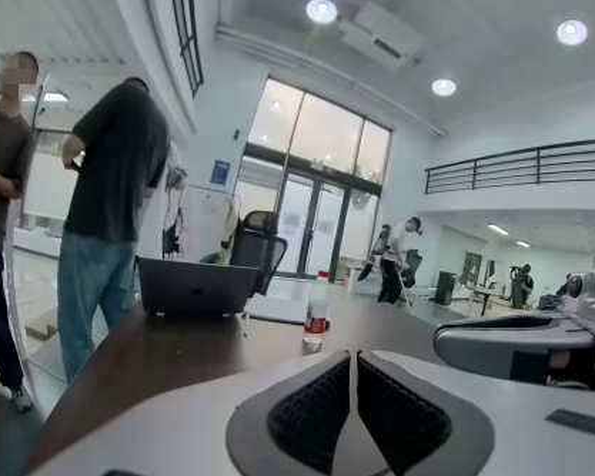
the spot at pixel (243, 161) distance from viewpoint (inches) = 167.8
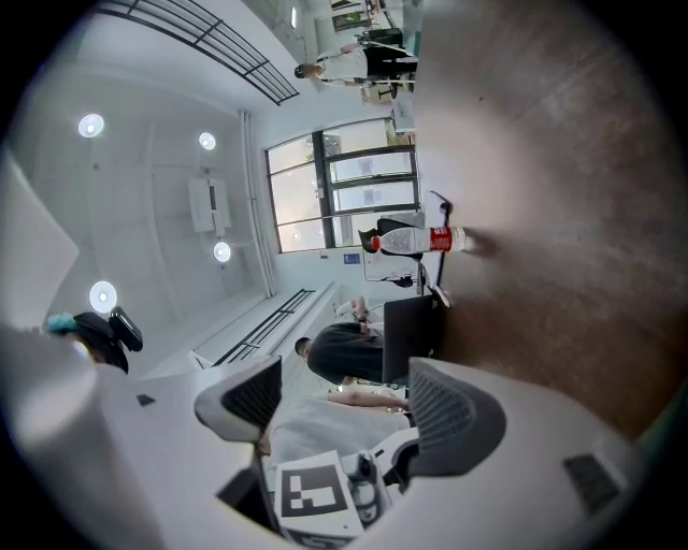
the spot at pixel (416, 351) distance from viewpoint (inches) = 21.2
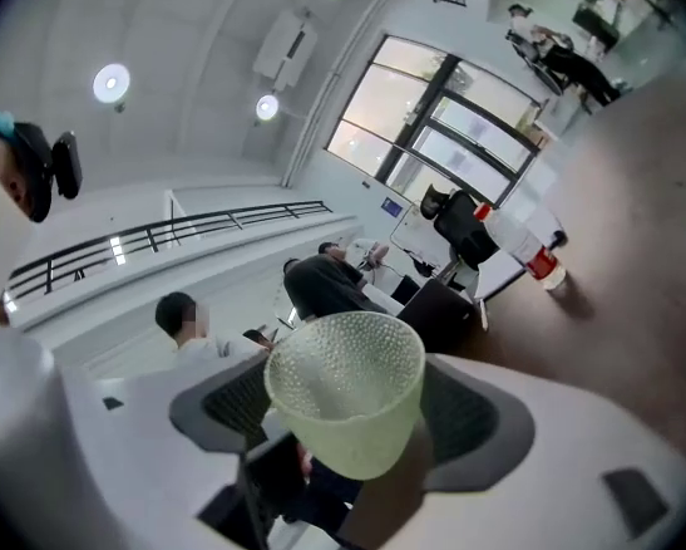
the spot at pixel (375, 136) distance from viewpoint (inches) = 141.9
